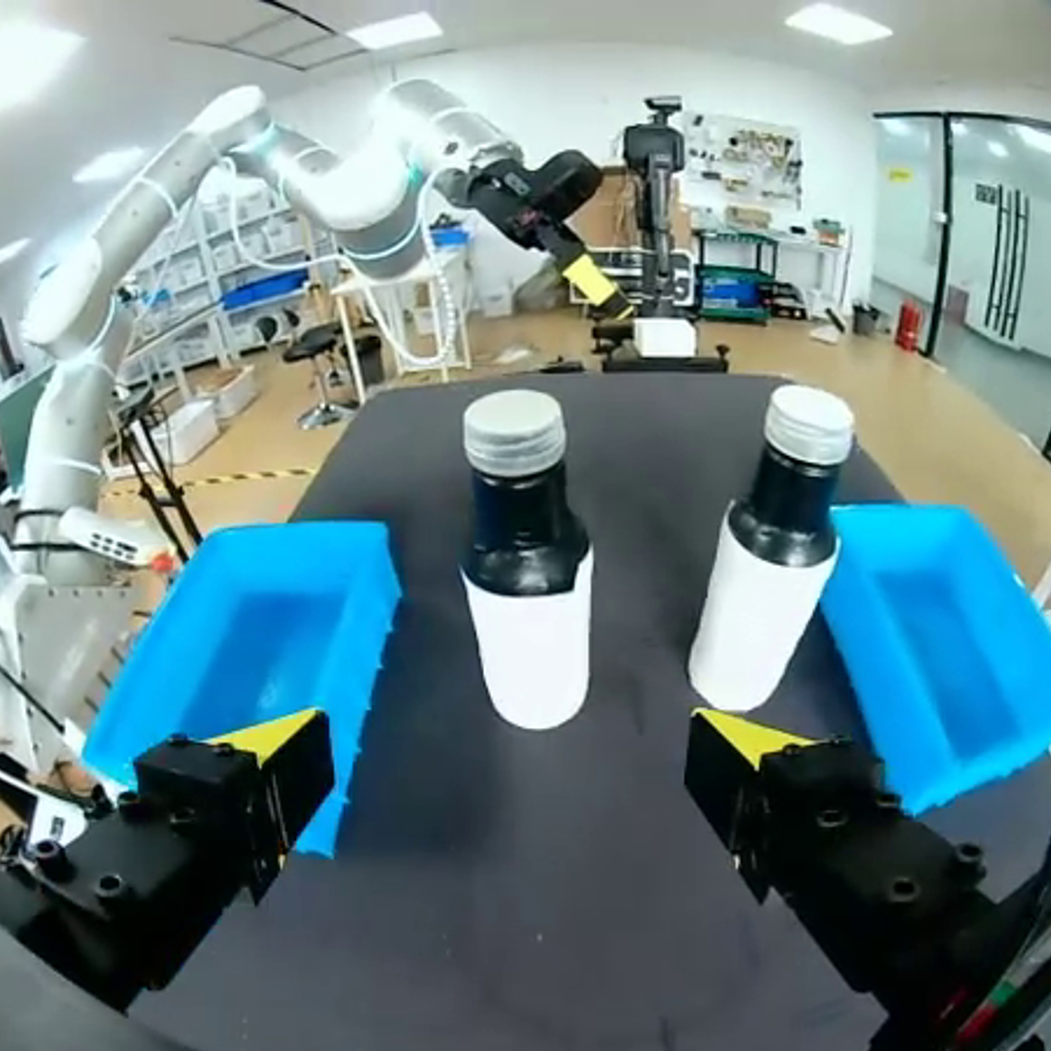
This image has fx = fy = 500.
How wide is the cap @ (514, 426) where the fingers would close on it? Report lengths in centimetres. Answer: 3.7 centimetres
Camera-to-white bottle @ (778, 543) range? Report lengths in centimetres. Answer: 20.8 centimetres
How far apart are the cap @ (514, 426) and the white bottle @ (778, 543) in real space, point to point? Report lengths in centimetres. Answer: 13.1 centimetres
